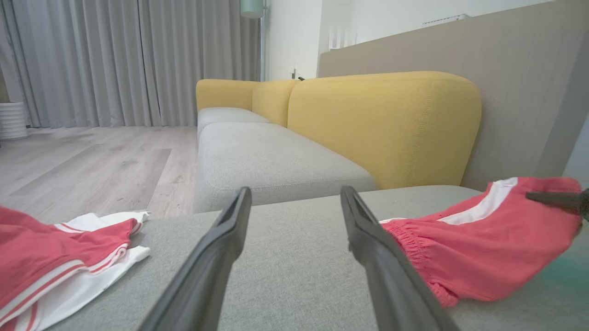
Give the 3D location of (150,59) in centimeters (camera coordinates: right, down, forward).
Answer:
(-188.6, -152.8, 287.5)

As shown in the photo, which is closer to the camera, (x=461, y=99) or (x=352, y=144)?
(x=461, y=99)

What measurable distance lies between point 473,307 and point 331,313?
0.151 metres

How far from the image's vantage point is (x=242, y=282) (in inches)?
9.34

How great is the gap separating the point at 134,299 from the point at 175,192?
3.889 feet

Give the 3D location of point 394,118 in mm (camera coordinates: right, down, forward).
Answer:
(333, -189, 743)

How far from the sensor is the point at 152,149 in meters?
2.037

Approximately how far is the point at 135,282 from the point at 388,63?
4.339ft

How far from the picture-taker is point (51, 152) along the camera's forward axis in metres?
1.788

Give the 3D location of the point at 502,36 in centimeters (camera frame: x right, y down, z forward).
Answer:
(67.5, -45.4, 69.0)

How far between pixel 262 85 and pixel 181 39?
1.640 meters

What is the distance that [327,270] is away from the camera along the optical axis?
0.260 metres

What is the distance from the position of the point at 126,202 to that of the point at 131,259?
3.693 feet

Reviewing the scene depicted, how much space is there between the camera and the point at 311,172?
27.18 inches

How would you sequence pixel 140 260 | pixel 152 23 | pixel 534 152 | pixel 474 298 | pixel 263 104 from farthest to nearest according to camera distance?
1. pixel 152 23
2. pixel 263 104
3. pixel 534 152
4. pixel 140 260
5. pixel 474 298

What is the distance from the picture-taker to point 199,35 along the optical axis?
2.995 metres

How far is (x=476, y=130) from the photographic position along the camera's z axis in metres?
0.751

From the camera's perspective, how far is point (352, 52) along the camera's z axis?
140.2cm

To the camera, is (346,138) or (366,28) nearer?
(346,138)

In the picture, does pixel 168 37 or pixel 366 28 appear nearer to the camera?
pixel 366 28

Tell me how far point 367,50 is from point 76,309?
1505 mm

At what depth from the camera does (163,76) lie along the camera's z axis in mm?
2995

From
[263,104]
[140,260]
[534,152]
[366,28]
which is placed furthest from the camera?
[263,104]
